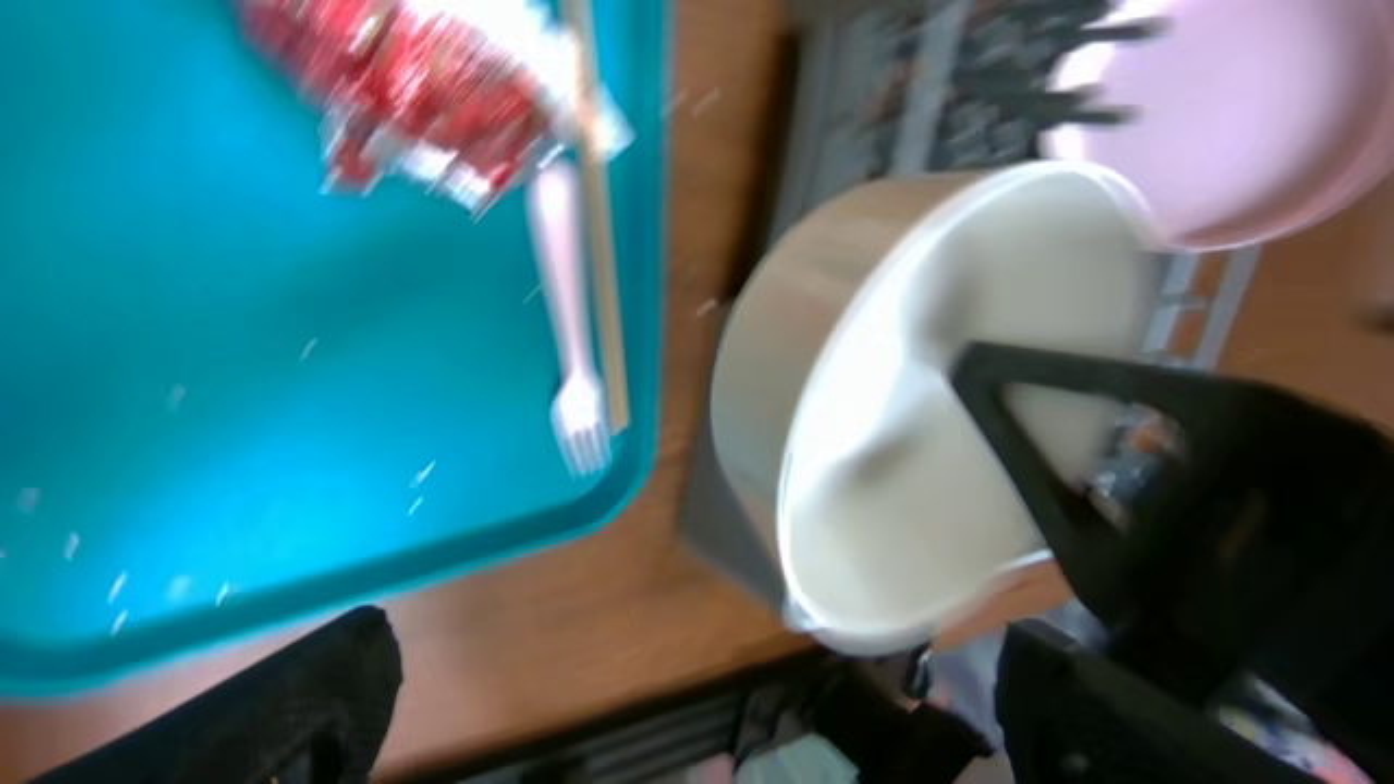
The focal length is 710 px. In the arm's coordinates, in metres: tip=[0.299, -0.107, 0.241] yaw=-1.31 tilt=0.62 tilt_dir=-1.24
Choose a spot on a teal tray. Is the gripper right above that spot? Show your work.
Teal tray: at (277, 356)
Spot straight below the gripper: (335, 264)
Gap right in the picture ~ -0.029 m
Gap up in the picture ~ -0.034 m
Picture right, in the arm's axes = (cos(yaw), sin(yaw)) = (cos(-1.31), sin(-1.31)) = (0.258, -0.966)
Picture up, in the arm's axes = (-sin(yaw), cos(yaw)) = (0.966, 0.258)
Move = gap right * picture right + gap up * picture up = -0.029 * (0.258, -0.966) + (-0.034) * (0.966, 0.258) = (-0.040, 0.019) m
Goal = tip + move = (0.299, -0.107) + (-0.040, 0.019) = (0.259, -0.088) m
Distance to move = sqrt((-0.040)**2 + 0.019**2) = 0.044 m
Lined up (within 0.02 m)? 0.044 >= 0.02, so no
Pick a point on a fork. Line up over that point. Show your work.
Fork: at (554, 192)
Spot straight below the gripper: (335, 264)
Gap right in the picture ~ 0.096 m
Gap up in the picture ~ 0.022 m
Picture right, in the arm's axes = (cos(yaw), sin(yaw)) = (cos(-1.31), sin(-1.31)) = (0.258, -0.966)
Picture up, in the arm's axes = (-sin(yaw), cos(yaw)) = (0.966, 0.258)
Move = gap right * picture right + gap up * picture up = 0.096 * (0.258, -0.966) + 0.022 * (0.966, 0.258) = (0.046, -0.087) m
Goal = tip + move = (0.299, -0.107) + (0.046, -0.087) = (0.345, -0.194) m
Distance to move = sqrt(0.046**2 + (-0.087)**2) = 0.098 m
Lined up before the move (within 0.02 m)? 0.098 >= 0.02, so no
